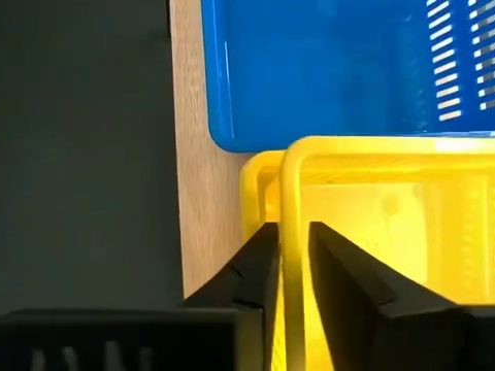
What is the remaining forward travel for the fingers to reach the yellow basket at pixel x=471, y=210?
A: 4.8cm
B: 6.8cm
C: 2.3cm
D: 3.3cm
B: 6.8cm
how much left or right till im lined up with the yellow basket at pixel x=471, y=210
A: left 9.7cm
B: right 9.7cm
B: right 9.7cm
